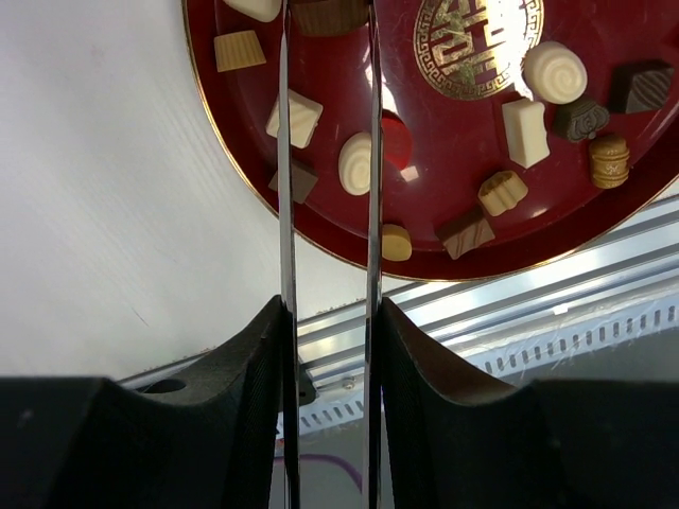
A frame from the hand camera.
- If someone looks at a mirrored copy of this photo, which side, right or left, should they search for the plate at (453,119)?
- Left
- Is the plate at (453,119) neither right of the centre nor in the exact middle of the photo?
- No
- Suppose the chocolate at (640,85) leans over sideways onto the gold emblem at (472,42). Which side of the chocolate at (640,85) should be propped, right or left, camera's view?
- Left
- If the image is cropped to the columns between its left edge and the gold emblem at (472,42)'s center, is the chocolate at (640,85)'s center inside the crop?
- No
